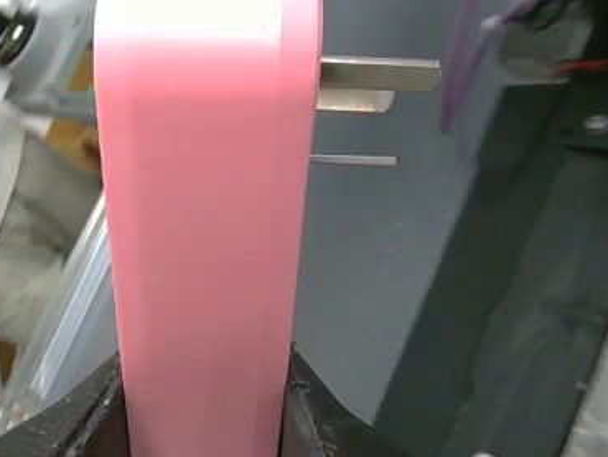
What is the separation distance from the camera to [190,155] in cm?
8.9

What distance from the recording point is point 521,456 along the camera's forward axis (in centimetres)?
39.0

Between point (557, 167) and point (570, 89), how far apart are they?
5.9cm

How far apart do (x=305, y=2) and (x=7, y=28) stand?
3.051ft

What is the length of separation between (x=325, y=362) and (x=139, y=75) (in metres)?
0.43

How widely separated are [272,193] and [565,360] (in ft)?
1.18

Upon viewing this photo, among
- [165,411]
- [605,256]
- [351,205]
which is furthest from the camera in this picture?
[351,205]

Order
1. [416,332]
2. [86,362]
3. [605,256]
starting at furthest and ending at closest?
[86,362] → [416,332] → [605,256]

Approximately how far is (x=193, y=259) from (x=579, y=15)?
481 millimetres

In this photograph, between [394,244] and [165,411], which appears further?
[394,244]

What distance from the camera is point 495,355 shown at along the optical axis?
16.79 inches

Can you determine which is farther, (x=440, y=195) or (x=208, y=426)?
(x=440, y=195)

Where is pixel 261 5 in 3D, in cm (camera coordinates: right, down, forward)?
(-0.6, -2.9, 8.6)

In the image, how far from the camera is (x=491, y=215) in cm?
47.4

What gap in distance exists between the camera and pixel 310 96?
88 mm

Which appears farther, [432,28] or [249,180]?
[432,28]

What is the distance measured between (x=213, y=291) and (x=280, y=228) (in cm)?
1.5

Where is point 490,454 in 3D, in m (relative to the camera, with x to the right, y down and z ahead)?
(0.114, 0.139, 0.400)

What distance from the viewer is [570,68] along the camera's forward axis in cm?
48.8

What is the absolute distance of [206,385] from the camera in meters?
0.11

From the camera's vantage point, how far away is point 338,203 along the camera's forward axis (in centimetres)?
55.8

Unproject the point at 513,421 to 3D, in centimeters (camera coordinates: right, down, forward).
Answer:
(12.7, 11.8, 40.2)

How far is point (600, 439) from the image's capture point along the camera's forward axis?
37.6 cm
